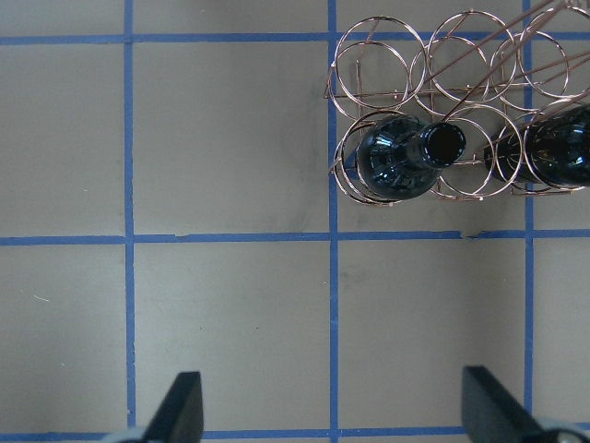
How much up or down, in gripper terms, separates the jaws' aim from the bottle at (404,152)?
Shift 4 in up to line up.
Does the bottle at (404,152) lie left or right of the jaws?
I'm going with right.
Going 10 in along the direction the fingers point: short of the bottle at (404,152) still? (yes/no)
No
